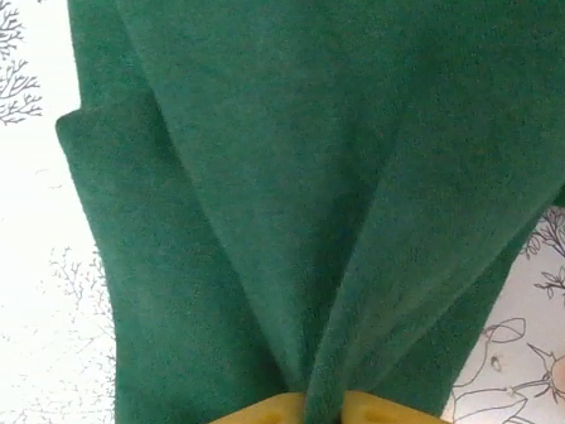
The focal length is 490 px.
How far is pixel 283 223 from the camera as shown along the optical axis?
0.110 m

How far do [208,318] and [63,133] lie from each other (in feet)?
0.171

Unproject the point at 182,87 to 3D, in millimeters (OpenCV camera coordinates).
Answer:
(-22, -28, 112)

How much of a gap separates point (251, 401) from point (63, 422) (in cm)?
4.4

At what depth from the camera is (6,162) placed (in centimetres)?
11.3

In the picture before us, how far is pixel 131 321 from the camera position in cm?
11.3

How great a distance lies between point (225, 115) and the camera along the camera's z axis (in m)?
0.111

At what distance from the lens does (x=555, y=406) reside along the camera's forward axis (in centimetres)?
12.1

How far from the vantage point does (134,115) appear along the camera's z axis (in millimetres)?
113

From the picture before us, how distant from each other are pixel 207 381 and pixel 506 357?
74mm

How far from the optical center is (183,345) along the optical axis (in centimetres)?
11.0

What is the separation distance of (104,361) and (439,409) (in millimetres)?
80

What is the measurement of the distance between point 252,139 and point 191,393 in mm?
58

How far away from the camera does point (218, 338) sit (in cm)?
10.9

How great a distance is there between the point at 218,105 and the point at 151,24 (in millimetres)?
23

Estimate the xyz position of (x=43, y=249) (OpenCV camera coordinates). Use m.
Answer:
(-0.053, 0.008, 0.113)

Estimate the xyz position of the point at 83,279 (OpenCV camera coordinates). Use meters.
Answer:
(-0.045, 0.015, 0.114)

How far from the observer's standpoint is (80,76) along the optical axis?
0.114 meters
